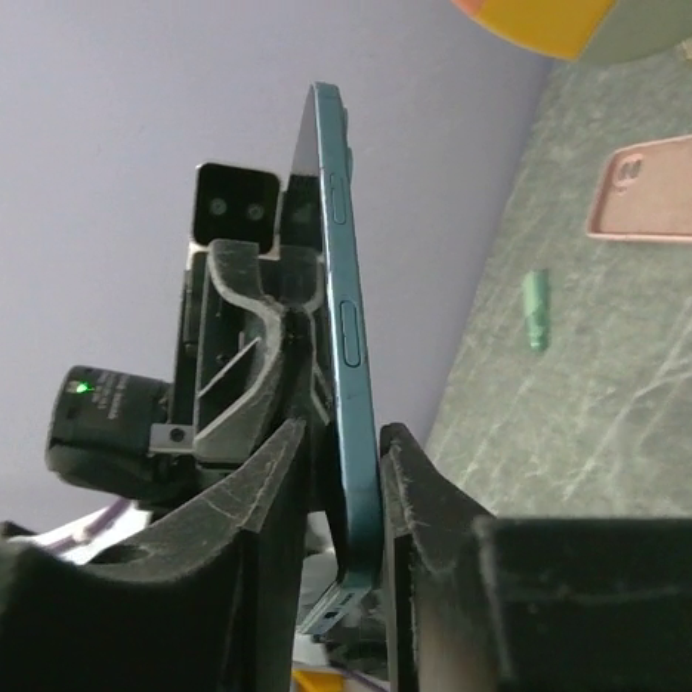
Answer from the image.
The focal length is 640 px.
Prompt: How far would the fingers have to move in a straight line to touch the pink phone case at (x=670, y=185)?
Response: 41.6 centimeters

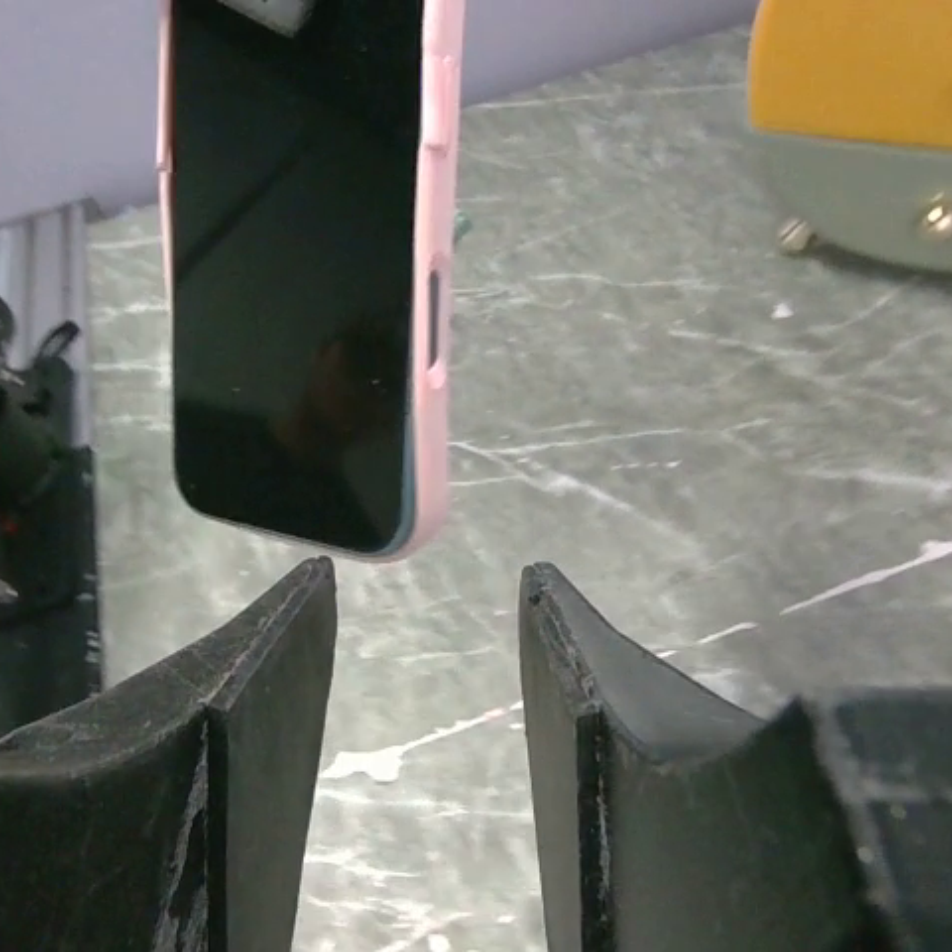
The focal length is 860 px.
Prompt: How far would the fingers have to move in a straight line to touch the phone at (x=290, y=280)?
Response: 7.6 centimeters

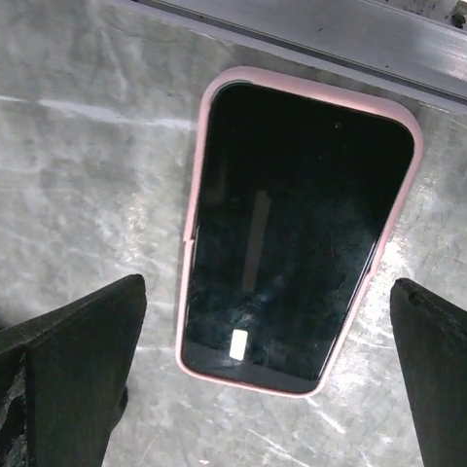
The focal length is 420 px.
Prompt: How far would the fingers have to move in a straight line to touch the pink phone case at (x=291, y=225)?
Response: 2.9 centimeters

